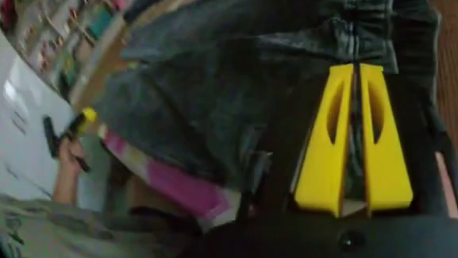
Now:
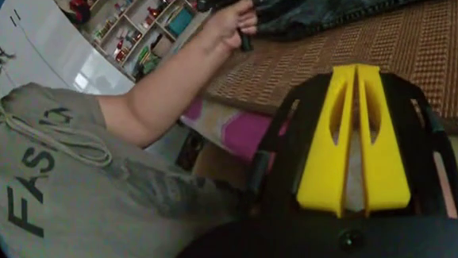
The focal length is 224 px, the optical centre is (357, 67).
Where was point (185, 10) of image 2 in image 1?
[104, 9]
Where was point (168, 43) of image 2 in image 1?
[88, 47]
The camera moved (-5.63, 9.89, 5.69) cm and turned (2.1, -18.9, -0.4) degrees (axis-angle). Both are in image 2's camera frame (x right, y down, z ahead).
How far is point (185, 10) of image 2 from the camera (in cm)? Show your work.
Match in image 1: (104, 9)
Lens distortion: too large to triangulate
Estimated depth: about 234.3 cm
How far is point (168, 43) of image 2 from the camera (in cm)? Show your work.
Match in image 1: (88, 47)
Lens distortion: too large to triangulate
Estimated depth: about 219.1 cm
